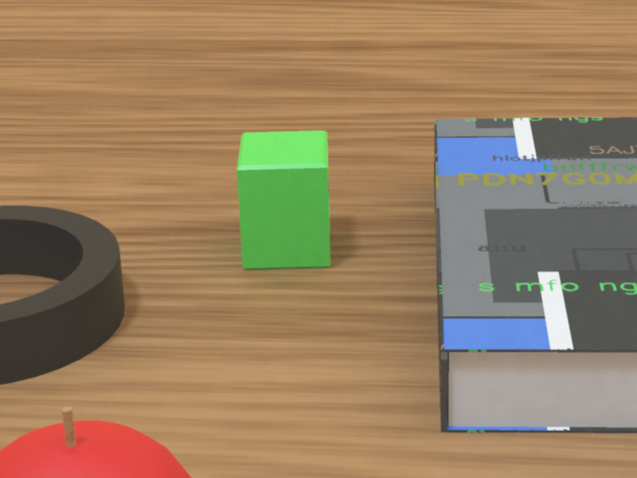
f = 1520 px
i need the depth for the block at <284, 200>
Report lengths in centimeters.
58.3
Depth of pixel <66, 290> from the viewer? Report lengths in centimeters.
53.1
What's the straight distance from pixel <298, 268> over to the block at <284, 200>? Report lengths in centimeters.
3.0
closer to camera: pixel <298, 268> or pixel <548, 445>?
pixel <548, 445>
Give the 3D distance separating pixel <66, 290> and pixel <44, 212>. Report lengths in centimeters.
7.2
